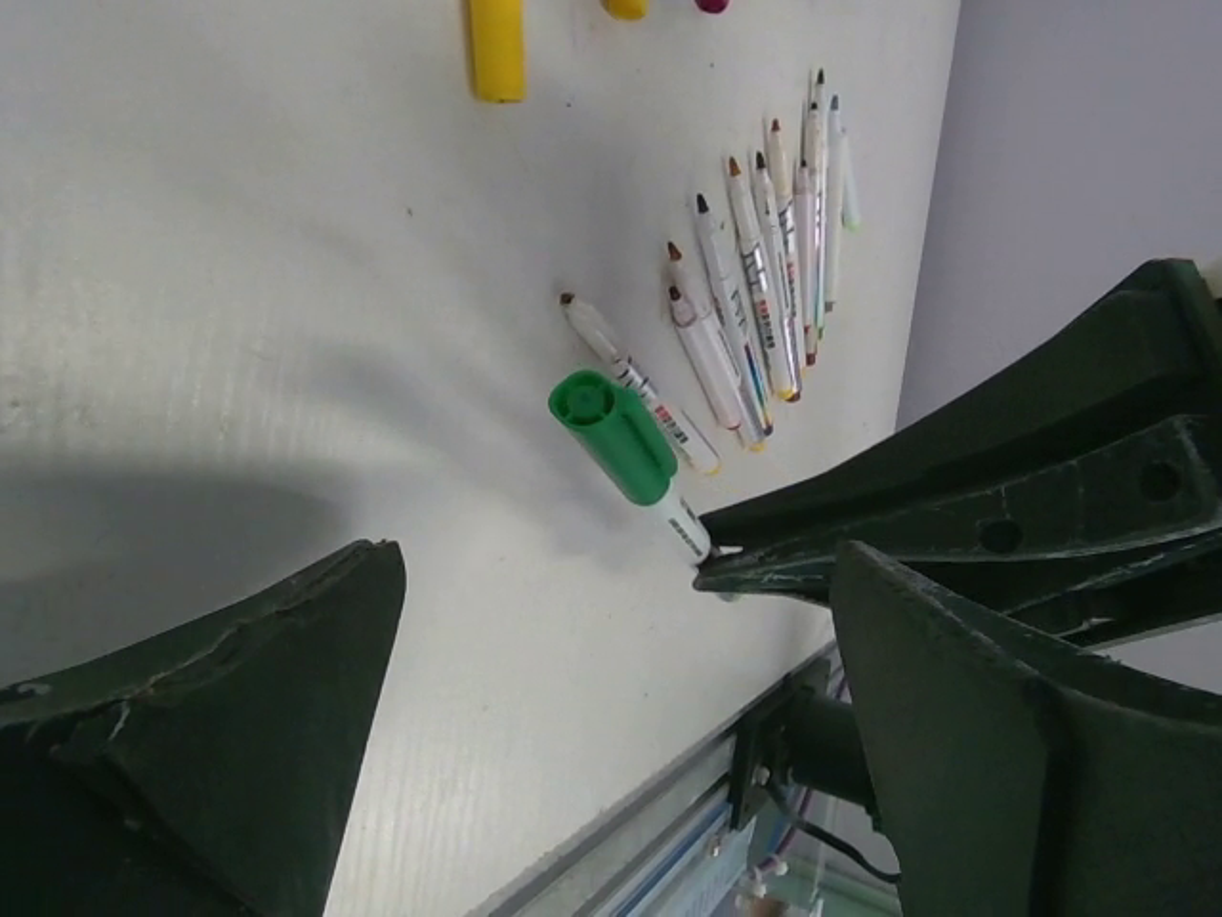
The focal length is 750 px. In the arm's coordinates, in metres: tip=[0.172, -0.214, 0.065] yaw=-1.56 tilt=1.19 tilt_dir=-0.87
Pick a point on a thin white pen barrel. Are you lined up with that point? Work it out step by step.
Thin white pen barrel: at (690, 535)
Going straight down, the gripper lands at: (418, 518)
Offset right in the image ≈ 0.044 m
Offset up in the image ≈ -0.009 m
Image right, in the arm's axes = (cos(yaw), sin(yaw)) = (cos(-1.56), sin(-1.56)) = (0.011, -1.000)
Image up, in the arm's axes = (-sin(yaw), cos(yaw)) = (1.000, 0.011)
Move = offset right × image right + offset up × image up = 0.044 × (0.011, -1.000) + (-0.009) × (1.000, 0.011) = (-0.009, -0.044) m
New position = tip + move = (0.172, -0.214) + (-0.009, -0.044) = (0.163, -0.258) m
Length of the move = √((-0.009)² + (-0.044)²) = 0.045 m
Lined up (within 0.02 m)? 0.045 ≥ 0.02, so no
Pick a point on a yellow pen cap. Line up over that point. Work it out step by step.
Yellow pen cap: at (499, 46)
Going straight down, the gripper lands at: (418, 518)
Offset right in the image ≈ 0.022 m
Offset up in the image ≈ 0.103 m
Image right, in the arm's axes = (cos(yaw), sin(yaw)) = (cos(-1.56), sin(-1.56)) = (0.011, -1.000)
Image up, in the arm's axes = (-sin(yaw), cos(yaw)) = (1.000, 0.011)
Move = offset right × image right + offset up × image up = 0.022 × (0.011, -1.000) + 0.103 × (1.000, 0.011) = (0.103, -0.021) m
New position = tip + move = (0.172, -0.214) + (0.103, -0.021) = (0.275, -0.235) m
Length of the move = √(0.103² + (-0.021)²) = 0.105 m
Lined up already (within 0.02 m)? 0.105 ≥ 0.02, so no
